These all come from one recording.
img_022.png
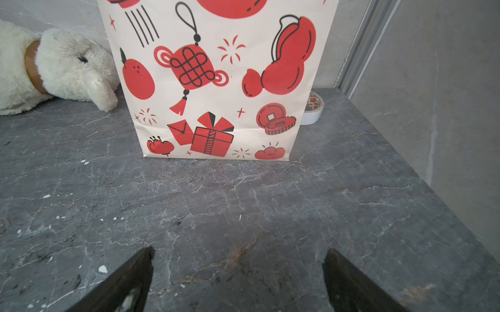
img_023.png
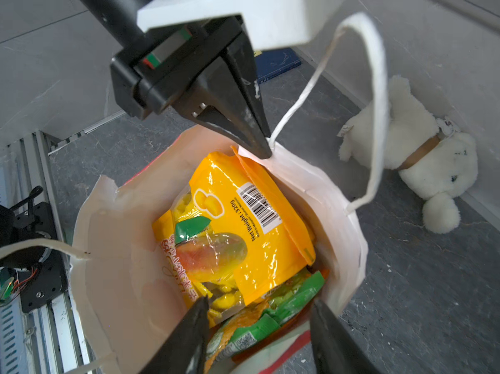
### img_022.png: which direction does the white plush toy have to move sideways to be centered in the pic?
right

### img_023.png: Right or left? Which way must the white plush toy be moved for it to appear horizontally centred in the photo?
left

